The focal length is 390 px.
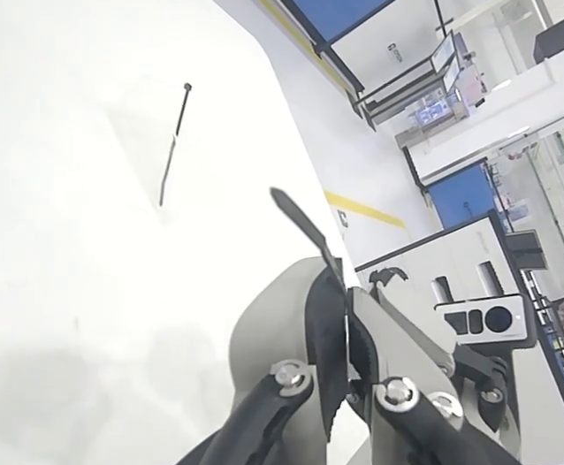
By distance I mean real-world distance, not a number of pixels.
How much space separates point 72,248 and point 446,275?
87.9cm

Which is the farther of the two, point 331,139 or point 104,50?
point 331,139

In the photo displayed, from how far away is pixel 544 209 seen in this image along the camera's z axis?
3.933 m

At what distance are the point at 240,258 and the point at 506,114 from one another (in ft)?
11.052

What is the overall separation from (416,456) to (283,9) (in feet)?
8.654

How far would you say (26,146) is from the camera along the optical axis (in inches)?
9.80

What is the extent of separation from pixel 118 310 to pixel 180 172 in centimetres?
14.1

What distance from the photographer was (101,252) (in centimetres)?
25.8

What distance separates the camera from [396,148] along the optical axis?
3543 millimetres

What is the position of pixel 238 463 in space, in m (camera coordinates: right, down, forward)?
(-0.008, 0.044, 0.072)

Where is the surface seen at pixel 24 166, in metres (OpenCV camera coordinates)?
(-0.135, -0.033, 0.242)

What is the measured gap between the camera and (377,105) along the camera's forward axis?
3.110 metres

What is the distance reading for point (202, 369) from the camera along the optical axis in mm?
282

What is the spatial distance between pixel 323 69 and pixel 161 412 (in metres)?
2.758

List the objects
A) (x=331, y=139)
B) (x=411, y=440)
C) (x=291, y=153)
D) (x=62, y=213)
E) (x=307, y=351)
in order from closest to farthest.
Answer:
(x=411, y=440) < (x=307, y=351) < (x=62, y=213) < (x=291, y=153) < (x=331, y=139)

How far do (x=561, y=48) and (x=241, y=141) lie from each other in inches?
144.21

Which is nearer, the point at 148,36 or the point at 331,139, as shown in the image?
the point at 148,36

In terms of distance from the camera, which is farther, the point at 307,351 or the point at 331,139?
the point at 331,139

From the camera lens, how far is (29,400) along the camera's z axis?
0.194 m

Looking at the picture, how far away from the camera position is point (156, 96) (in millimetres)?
366

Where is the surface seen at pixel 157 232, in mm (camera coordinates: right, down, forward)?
(-86, 3, 304)

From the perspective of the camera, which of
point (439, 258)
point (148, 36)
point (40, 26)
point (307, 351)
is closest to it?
point (307, 351)

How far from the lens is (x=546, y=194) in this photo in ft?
12.936
